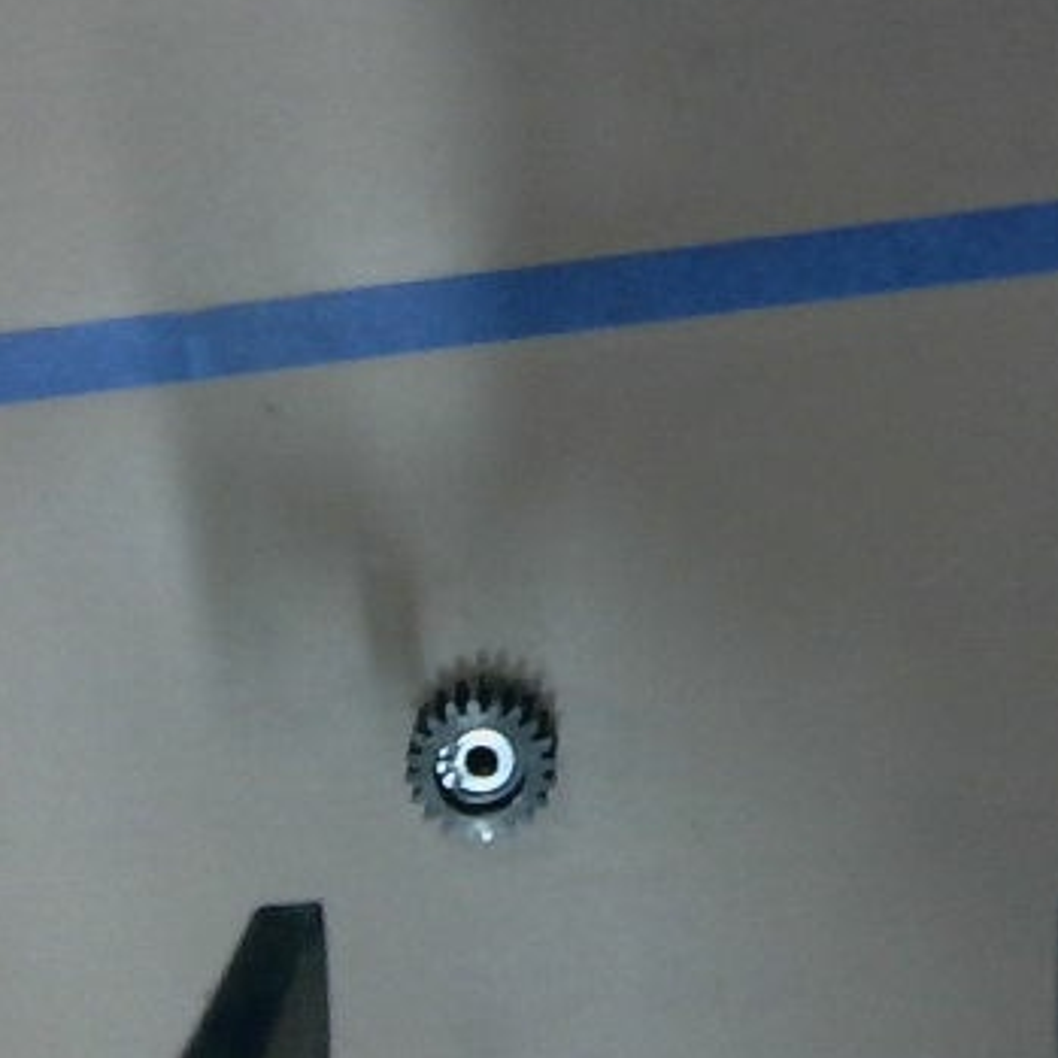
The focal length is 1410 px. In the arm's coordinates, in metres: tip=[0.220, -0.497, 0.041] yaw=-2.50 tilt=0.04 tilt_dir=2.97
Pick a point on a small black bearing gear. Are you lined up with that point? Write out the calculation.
Small black bearing gear: pixel (486, 732)
Spot straight below the gripper: (654, 777)
Gap right in the picture: about -0.024 m
Gap up in the picture: about 0.011 m
Picture right, in the arm's axes = (cos(yaw), sin(yaw)) = (cos(-2.50), sin(-2.50)) = (-0.801, -0.598)
Picture up, in the arm's axes = (-sin(yaw), cos(yaw)) = (0.598, -0.801)
Move = gap right * picture right + gap up * picture up = -0.024 * (-0.801, -0.598) + 0.011 * (0.598, -0.801) = (0.026, 0.006) m
Target = tip + move = (0.220, -0.497) + (0.026, 0.006) = (0.246, -0.491) m
Length of the move = sqrt(0.026^2 + 0.006^2) = 0.027 m
Lined up (within 0.02 m)? 0.027 >= 0.02, so no
